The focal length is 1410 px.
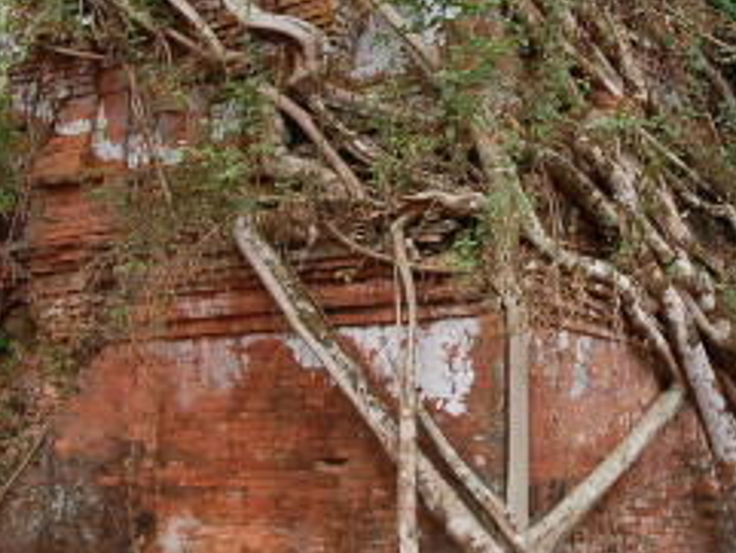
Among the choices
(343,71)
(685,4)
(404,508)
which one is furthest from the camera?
(685,4)

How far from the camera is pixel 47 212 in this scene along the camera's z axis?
7077 millimetres

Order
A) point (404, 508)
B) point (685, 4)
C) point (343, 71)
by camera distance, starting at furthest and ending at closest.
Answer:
1. point (685, 4)
2. point (343, 71)
3. point (404, 508)

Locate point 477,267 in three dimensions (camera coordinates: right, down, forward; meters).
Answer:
(0.42, -0.04, 5.43)

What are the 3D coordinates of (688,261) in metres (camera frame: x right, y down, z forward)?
(1.37, -0.06, 5.98)

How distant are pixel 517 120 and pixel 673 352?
3.80ft

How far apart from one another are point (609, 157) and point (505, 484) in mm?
1484

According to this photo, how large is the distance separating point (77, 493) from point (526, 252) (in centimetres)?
245

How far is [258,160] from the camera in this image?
6002 millimetres

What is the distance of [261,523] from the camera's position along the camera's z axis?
5.88 m

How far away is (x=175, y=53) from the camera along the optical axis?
6.69 m

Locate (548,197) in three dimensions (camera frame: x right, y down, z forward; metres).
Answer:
(0.74, -0.32, 5.73)

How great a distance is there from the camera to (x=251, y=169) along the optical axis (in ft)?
19.6

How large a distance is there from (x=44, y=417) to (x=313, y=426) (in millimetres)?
1602

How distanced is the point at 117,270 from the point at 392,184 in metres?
1.40

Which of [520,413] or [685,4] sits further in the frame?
[685,4]

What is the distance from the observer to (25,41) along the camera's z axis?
7.14 metres

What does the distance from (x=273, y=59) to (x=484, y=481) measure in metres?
2.13

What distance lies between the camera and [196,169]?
6.18 meters

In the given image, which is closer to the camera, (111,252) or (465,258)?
(465,258)

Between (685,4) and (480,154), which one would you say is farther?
(685,4)

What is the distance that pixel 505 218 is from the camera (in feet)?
17.6

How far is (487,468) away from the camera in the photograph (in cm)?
538
